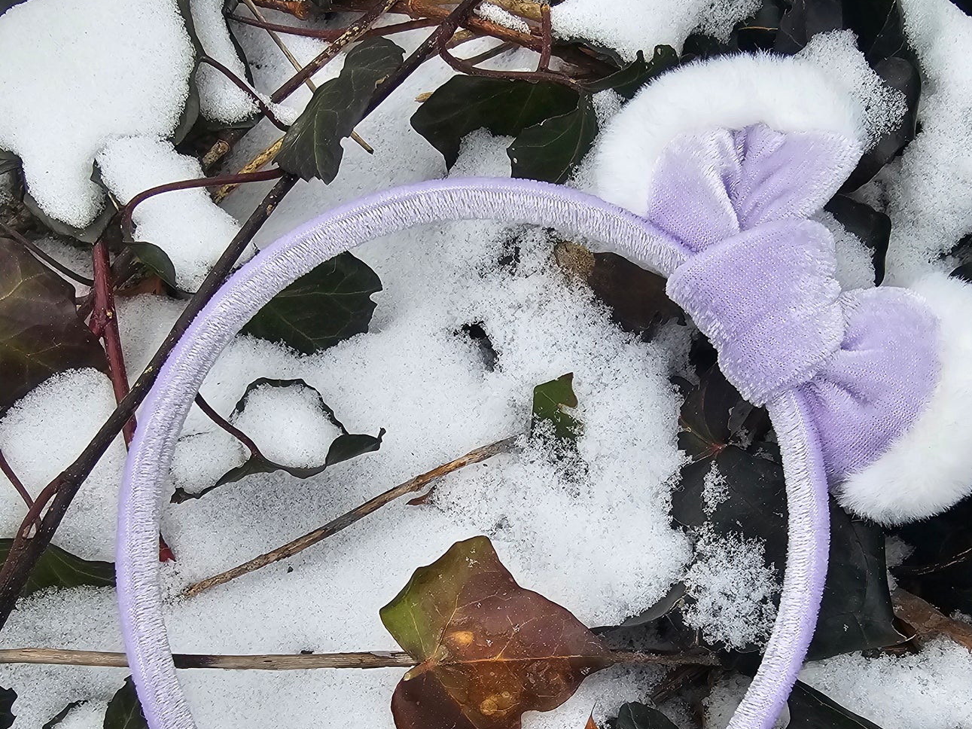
How much is the width of the dry stick near [351, 518]?
3 millimeters
Let me check the distance from the dry stick near [351, 518] to the lavender headband near [769, 337].
Options: 41 millimeters | 89 millimeters | 196 millimeters
89 millimeters
length the dry stick near [351, 518] please
Options: 125 millimeters | 73 millimeters | 216 millimeters | 42 millimeters
73 millimeters
